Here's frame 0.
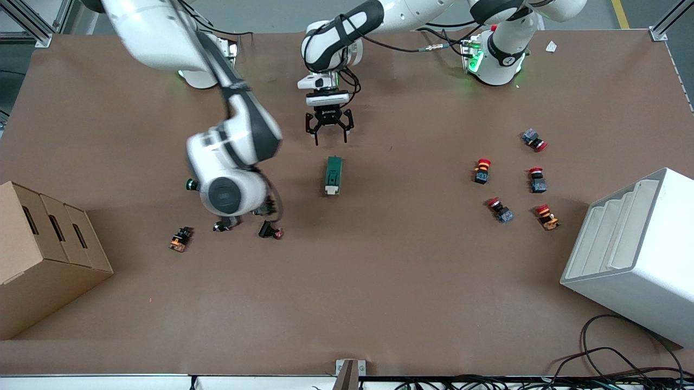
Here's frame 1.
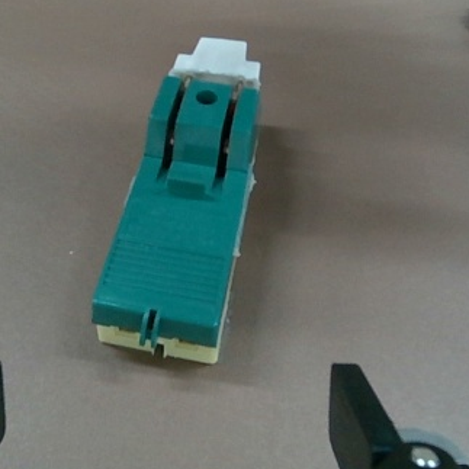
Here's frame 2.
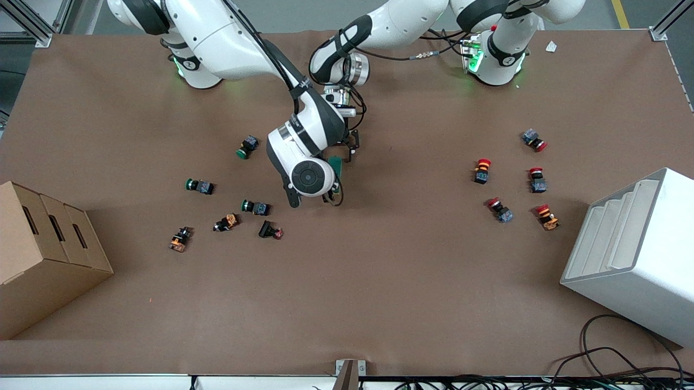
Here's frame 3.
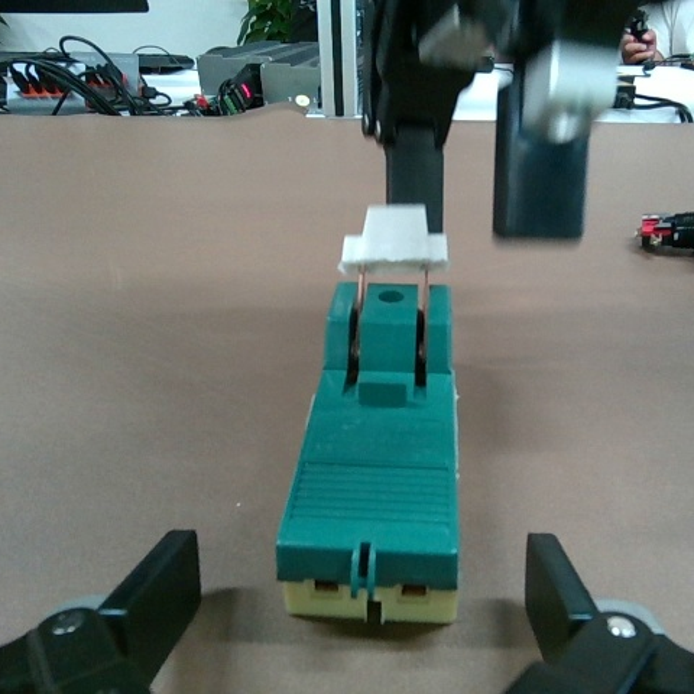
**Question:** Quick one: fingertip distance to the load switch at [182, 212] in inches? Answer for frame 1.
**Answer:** ~2.6 inches

